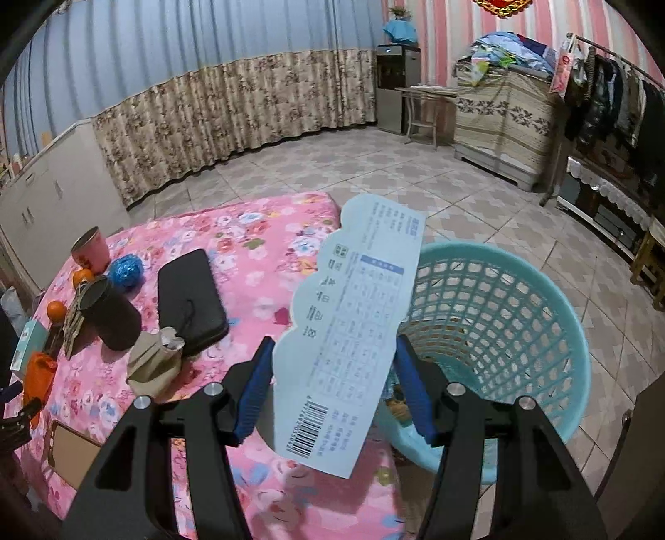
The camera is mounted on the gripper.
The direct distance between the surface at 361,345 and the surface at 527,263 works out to 25.2 cm.
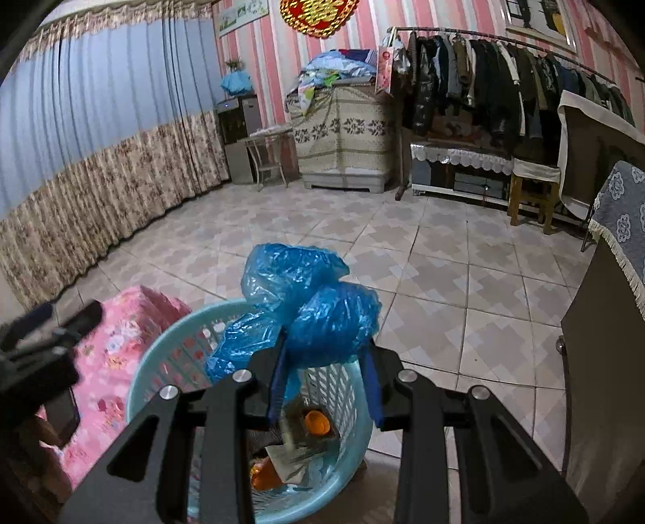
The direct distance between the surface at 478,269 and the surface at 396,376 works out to 118.3 cm.
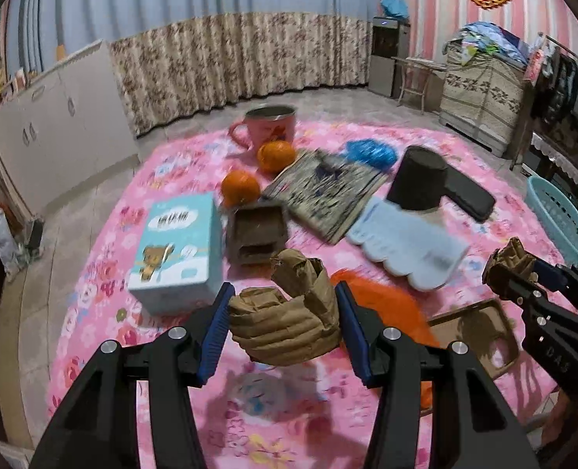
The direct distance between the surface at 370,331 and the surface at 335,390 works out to 10.1 cm.
